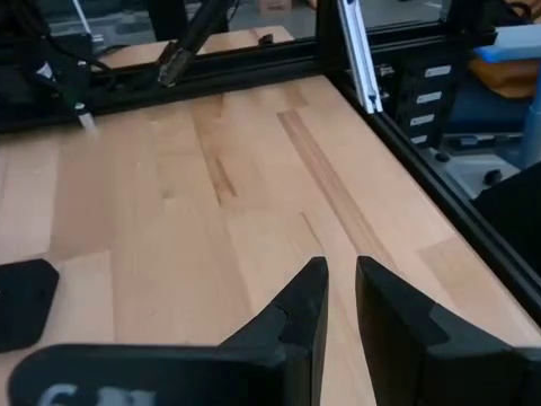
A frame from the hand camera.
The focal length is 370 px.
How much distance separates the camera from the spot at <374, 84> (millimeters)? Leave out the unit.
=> 434
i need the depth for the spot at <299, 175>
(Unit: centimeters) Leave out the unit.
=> 36.5
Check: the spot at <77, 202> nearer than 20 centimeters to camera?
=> no
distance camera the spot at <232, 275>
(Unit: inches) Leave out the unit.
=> 11.4
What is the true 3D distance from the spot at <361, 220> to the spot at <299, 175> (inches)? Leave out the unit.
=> 3.2
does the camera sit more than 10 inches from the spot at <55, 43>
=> yes
